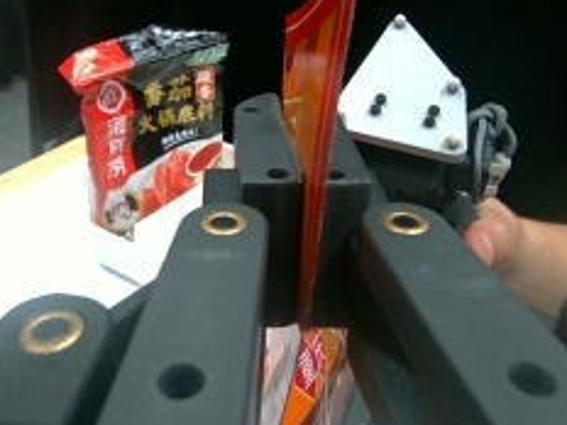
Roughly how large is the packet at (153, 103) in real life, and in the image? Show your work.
Actual size ≈ 15.0 cm
Edge pixels: (138, 33), (173, 195)
Apparent size = √((173 − 138)² + (195 − 33)²) = 166 px
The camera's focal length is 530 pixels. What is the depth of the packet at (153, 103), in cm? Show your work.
Distance from the camera = focal length × actual size ÷ apparent size = 530 × 15.0 ÷ 166 = 47.9 cm
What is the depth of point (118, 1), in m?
1.360
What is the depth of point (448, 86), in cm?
22.0
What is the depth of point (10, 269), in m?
0.483
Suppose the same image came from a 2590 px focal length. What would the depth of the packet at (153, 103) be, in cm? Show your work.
Distance from the camera = focal length × actual size ÷ apparent size = 2590 × 15.0 ÷ 166 = 234.0 cm
